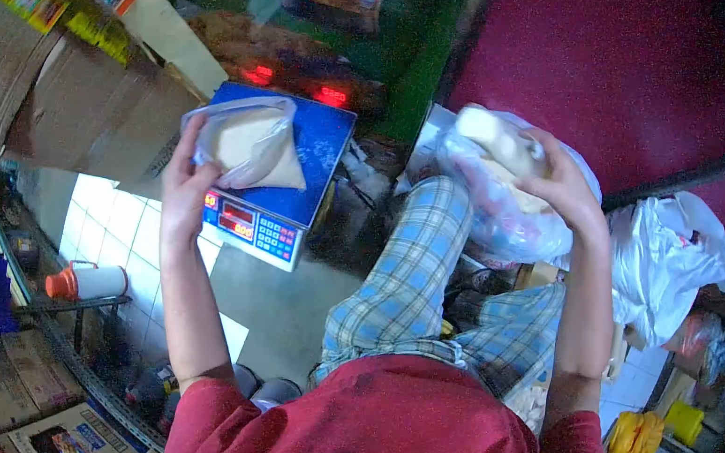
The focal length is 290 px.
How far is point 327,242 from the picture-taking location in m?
0.842

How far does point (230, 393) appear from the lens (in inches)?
9.21

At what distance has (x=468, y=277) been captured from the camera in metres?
0.815

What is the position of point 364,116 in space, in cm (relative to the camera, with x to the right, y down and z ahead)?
(1.0, -26.6, 66.4)

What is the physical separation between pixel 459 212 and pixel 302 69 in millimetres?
474

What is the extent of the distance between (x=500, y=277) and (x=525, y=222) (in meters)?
0.322

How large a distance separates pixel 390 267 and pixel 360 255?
1.433ft

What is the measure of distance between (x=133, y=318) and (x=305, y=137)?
39.29 inches

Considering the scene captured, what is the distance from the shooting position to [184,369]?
0.906ft

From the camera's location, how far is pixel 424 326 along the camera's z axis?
442mm

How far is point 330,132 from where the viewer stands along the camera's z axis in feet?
1.591

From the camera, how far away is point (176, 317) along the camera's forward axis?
272mm

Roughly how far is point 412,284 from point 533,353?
0.289m

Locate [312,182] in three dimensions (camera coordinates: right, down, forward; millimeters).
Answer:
(-83, -74, 477)

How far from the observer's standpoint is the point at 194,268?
0.288 m

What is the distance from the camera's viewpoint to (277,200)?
1.540 feet

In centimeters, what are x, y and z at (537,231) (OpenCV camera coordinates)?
(37.0, 0.9, 52.6)
